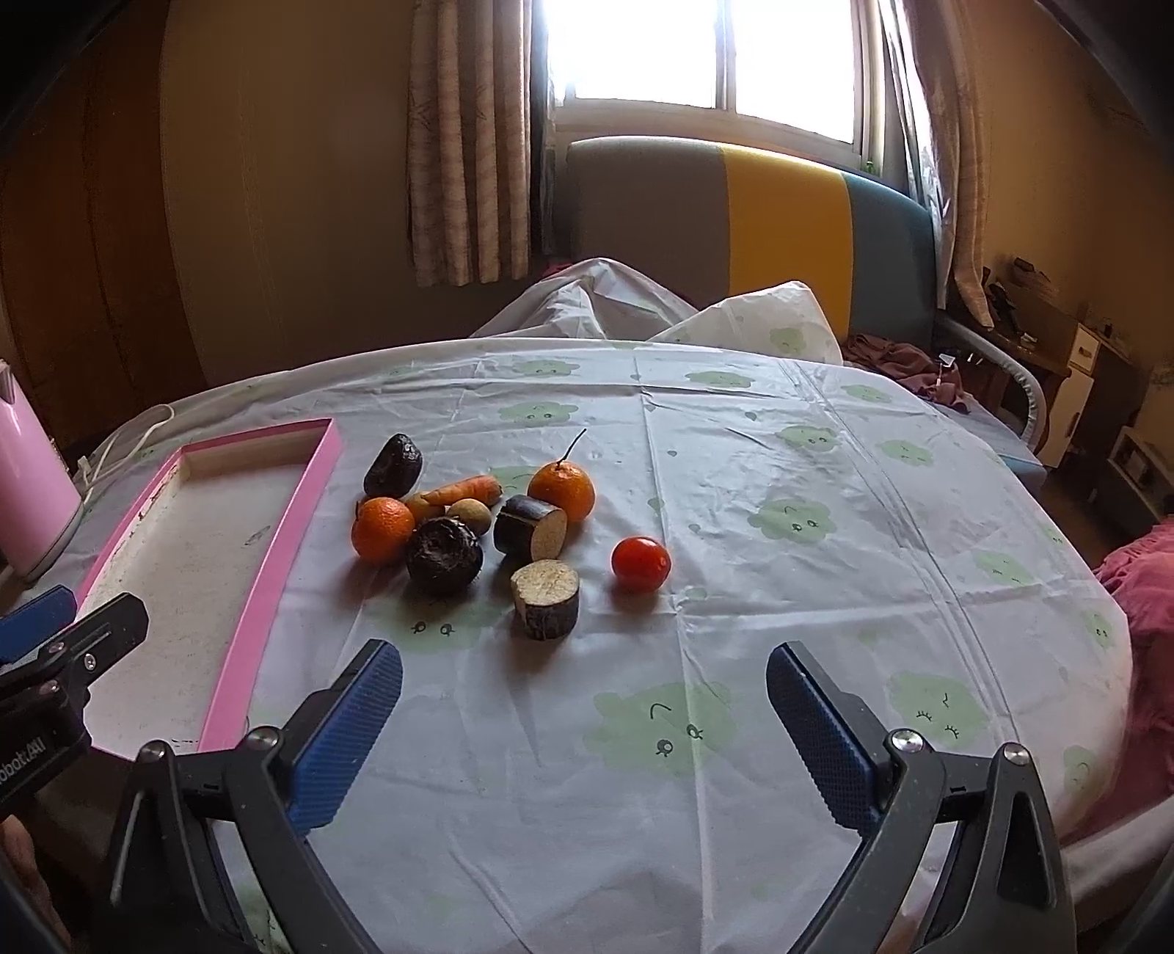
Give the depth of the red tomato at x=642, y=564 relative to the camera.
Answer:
The depth of the red tomato at x=642, y=564 is 0.225 meters.
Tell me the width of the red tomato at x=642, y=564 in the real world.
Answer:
The real-world width of the red tomato at x=642, y=564 is close to 0.030 meters.
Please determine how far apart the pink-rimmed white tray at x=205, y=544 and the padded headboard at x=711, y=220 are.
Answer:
From the pink-rimmed white tray at x=205, y=544 to the padded headboard at x=711, y=220 it is 1.139 meters.
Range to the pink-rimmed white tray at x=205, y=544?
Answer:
From the lens, the pink-rimmed white tray at x=205, y=544 is about 0.249 meters away.
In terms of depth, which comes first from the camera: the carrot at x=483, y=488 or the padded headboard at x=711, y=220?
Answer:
Looking at the carrot at x=483, y=488 and the padded headboard at x=711, y=220, the camera sits closer to the carrot.
